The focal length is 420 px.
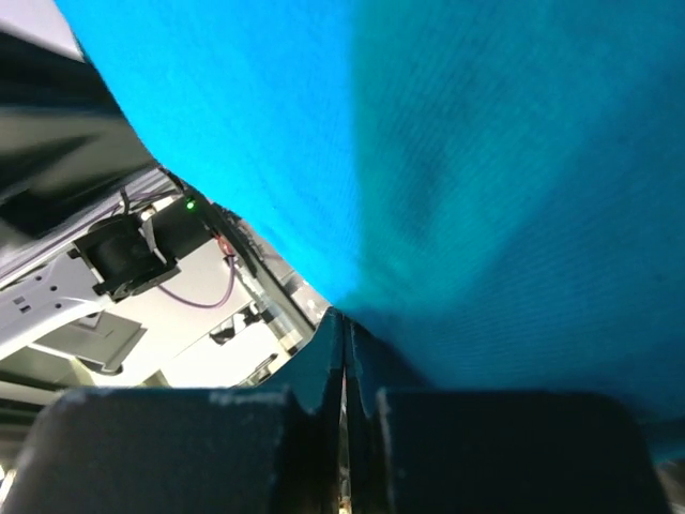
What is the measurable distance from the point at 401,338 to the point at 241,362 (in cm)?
286.0

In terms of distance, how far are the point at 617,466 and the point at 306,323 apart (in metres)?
0.391

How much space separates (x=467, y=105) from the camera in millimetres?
63

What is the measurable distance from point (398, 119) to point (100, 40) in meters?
0.103

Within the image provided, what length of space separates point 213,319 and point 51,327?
2067 mm

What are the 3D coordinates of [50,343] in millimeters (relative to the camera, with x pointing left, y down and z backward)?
(569, 157, -797)

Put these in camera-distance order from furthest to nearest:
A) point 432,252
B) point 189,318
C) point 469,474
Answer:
point 189,318, point 432,252, point 469,474

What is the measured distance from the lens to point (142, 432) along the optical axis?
0.106 feet

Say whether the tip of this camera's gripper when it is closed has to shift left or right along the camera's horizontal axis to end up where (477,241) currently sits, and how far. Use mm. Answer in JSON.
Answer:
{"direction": "right", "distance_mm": 25}

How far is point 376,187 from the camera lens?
0.087 metres

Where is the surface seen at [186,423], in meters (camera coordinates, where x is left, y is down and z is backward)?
(0.013, 0.013, -0.033)

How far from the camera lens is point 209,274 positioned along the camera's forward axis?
2436 millimetres

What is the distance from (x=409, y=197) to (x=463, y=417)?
2.17 inches

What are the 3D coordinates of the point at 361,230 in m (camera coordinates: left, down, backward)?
(-0.003, -0.007, -0.099)

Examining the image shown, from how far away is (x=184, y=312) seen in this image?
237.4 centimetres

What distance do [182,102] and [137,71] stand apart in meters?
0.019

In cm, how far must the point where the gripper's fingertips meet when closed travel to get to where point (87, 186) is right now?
13.1

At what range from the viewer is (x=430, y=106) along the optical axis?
0.068 meters

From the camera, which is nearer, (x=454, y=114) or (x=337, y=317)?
(x=454, y=114)

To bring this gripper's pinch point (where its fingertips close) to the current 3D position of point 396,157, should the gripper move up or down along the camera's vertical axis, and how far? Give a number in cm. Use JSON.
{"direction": "up", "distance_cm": 3.9}

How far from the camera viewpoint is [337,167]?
0.300 feet

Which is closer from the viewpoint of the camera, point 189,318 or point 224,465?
point 224,465

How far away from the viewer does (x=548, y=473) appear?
0.099ft

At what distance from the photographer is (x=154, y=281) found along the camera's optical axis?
0.482m

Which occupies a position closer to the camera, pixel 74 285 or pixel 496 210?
pixel 496 210

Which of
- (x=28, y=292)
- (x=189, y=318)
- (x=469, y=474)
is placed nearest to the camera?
(x=469, y=474)

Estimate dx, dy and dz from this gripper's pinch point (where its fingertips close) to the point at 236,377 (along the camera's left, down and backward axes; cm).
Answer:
(73.2, 74.8, -262.3)
